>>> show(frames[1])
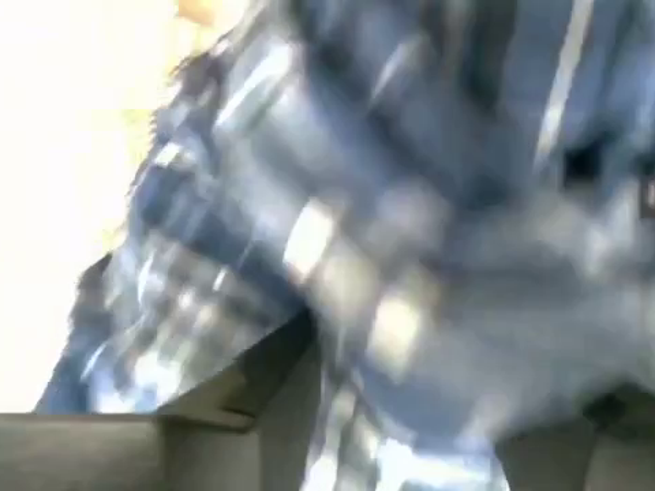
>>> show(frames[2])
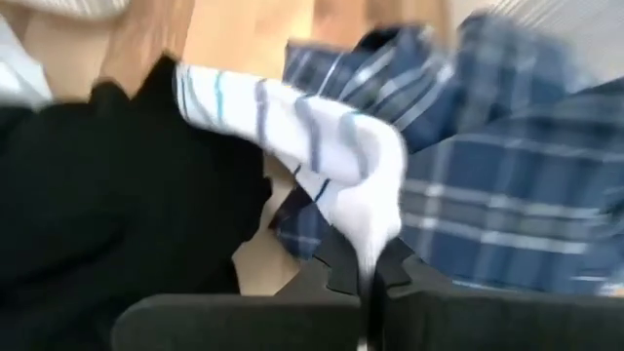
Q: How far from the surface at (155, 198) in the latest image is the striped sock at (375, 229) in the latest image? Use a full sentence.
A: The 3D distance between the striped sock at (375, 229) in the latest image and the surface at (155, 198) in the latest image comes to 0.102 m.
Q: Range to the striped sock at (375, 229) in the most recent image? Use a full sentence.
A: Looking through the camera, the striped sock at (375, 229) in the most recent image is about 0.085 m away.
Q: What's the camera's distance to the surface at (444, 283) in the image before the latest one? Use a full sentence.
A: Seen from the camera, the surface at (444, 283) in the image before the latest one lies at a depth of 0.082 m.
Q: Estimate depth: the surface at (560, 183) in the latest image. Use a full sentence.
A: The picture puts the surface at (560, 183) in the latest image at a depth of 0.135 m.
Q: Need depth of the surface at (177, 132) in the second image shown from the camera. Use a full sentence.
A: The distance from the camera to the surface at (177, 132) in the second image shown is 0.156 m.
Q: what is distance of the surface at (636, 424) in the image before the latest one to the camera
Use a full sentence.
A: Measured from the camera, the surface at (636, 424) in the image before the latest one is 0.052 m away.
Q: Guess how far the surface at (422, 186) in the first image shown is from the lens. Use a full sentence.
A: Measured from the camera, the surface at (422, 186) in the first image shown is 0.086 m away.
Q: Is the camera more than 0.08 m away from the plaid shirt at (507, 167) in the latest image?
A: Yes
